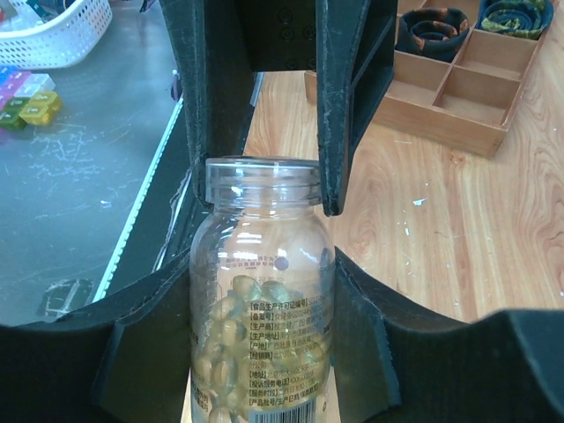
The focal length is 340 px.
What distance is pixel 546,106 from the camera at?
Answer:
44.7 centimetres
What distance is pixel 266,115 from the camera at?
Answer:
50.4 centimetres
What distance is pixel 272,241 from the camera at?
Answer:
10.0 centimetres
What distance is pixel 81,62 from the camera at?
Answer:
63.5 centimetres
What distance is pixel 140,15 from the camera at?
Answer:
70.5 centimetres
